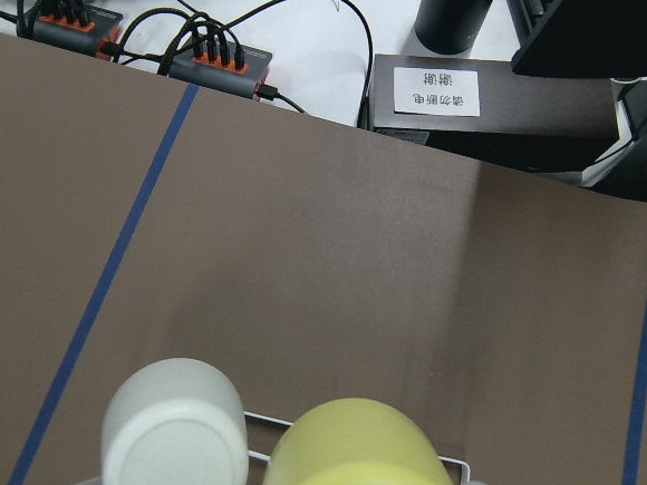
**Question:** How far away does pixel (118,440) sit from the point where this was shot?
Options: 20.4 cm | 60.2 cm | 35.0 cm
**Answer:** 20.4 cm

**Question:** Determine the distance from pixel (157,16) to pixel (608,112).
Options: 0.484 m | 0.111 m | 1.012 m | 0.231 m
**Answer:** 0.484 m

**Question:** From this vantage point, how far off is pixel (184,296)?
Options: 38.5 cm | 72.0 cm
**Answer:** 38.5 cm

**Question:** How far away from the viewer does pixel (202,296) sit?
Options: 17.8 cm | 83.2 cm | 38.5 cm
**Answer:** 38.5 cm

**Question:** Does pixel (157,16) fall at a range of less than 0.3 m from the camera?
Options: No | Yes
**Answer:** No

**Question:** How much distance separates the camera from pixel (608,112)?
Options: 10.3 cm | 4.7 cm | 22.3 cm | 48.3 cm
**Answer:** 48.3 cm

